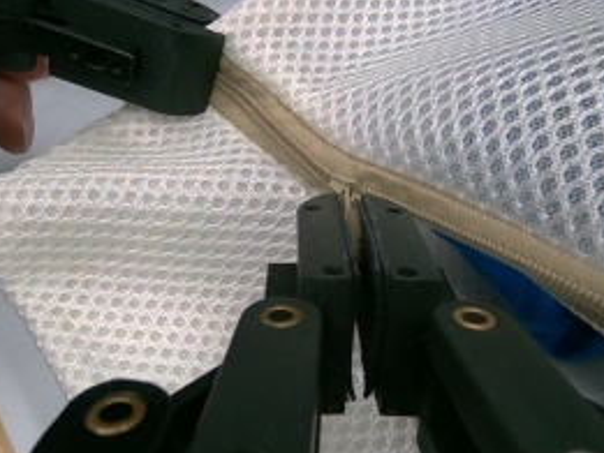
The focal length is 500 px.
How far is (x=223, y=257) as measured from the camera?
115mm

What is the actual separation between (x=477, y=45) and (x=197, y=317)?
0.09 metres

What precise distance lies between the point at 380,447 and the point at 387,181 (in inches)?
2.26

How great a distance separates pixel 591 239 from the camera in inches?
3.59

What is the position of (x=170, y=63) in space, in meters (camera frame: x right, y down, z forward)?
(-0.032, -0.040, 0.122)

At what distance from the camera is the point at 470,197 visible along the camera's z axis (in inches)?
3.85

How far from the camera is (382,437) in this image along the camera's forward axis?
0.360 ft

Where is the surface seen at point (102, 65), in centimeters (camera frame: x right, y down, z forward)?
(-4.8, -3.9, 12.0)

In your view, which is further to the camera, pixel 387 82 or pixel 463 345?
pixel 387 82

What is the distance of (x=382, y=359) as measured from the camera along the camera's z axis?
0.251 feet

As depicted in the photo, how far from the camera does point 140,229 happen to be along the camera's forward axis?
117 millimetres

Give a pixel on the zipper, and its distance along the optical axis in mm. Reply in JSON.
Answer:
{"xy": [521, 250], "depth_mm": 92}

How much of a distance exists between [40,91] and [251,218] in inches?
7.55

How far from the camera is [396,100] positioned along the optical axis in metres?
0.11

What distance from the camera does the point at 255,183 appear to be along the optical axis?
118mm

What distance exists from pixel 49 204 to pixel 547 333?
12.2 centimetres

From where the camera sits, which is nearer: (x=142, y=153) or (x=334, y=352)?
(x=334, y=352)

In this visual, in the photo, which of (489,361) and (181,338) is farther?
(181,338)
